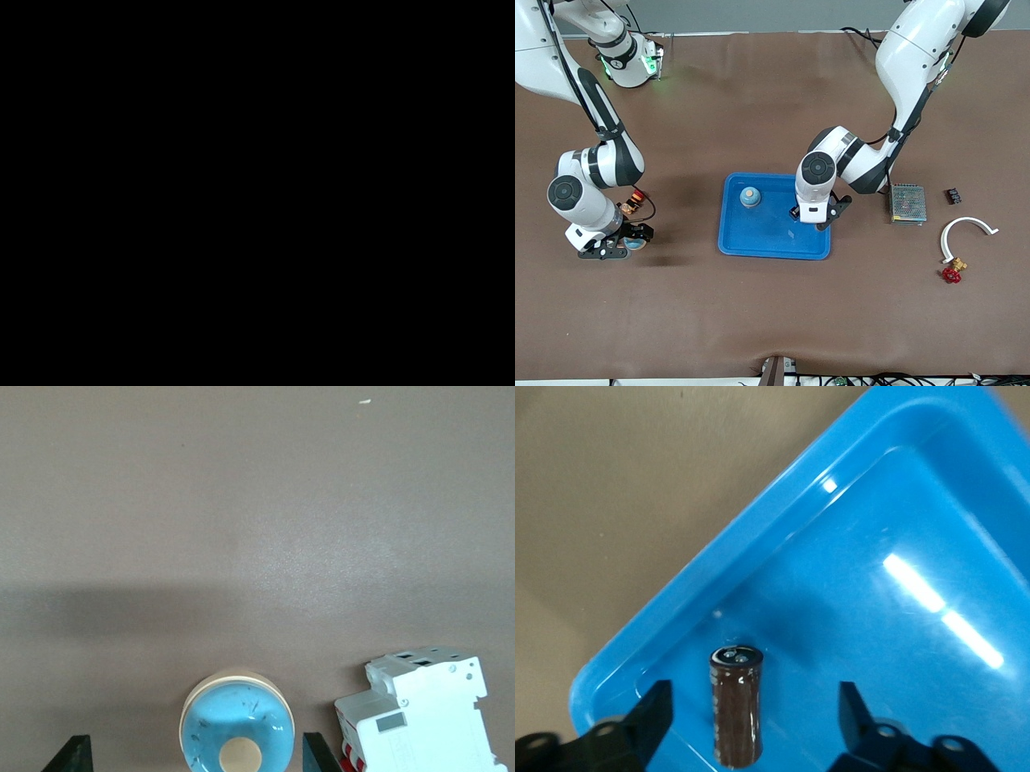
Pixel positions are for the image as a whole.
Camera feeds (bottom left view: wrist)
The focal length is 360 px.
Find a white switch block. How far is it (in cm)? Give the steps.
Position in the image: (423, 723)
Endpoints: (344, 754), (482, 718)
Span in the image = √((482 - 344)² + (754 - 718)²) = 143 px
True span ≈ 6.9 cm
Distance = focal length × true span / span in the image = 360 × 6.9 / 143 = 17.4 cm
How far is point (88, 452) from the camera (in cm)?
19.6
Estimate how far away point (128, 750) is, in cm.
20.7
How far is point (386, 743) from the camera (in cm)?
17.3
